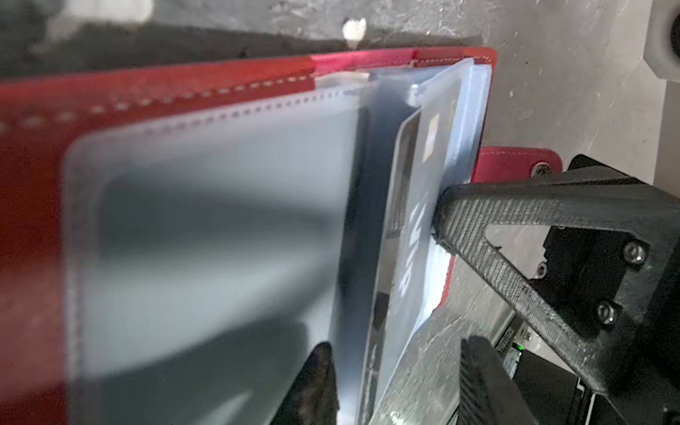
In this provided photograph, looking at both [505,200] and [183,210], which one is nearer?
[183,210]

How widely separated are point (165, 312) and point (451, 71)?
8.6 centimetres

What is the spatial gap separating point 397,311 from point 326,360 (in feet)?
0.149

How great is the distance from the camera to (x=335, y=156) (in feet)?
0.294

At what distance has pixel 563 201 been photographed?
0.453ft

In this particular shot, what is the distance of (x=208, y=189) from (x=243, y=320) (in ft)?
0.086

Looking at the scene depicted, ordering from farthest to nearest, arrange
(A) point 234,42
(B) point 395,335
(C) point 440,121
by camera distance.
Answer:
(B) point 395,335, (C) point 440,121, (A) point 234,42

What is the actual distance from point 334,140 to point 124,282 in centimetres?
4.1

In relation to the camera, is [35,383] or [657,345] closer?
[35,383]

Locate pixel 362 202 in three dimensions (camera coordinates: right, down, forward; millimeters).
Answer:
(6, -3, 103)

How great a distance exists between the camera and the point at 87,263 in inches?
2.25

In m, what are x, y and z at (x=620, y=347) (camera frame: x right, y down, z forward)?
(0.093, 0.041, 0.146)

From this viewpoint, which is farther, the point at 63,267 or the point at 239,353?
the point at 239,353

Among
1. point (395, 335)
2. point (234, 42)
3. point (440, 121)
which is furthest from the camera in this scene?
point (395, 335)

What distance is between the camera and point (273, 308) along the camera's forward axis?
3.56 inches

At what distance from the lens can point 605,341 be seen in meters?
0.147

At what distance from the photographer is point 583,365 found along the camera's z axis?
0.151 metres

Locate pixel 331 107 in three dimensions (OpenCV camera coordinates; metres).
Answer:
(-0.001, -0.019, 0.083)

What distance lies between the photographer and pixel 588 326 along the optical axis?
0.498ft

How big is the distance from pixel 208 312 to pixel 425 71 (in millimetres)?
74

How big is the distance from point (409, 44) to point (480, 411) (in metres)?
0.082

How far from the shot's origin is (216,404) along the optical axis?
0.087 m

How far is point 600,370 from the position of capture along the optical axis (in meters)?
0.149
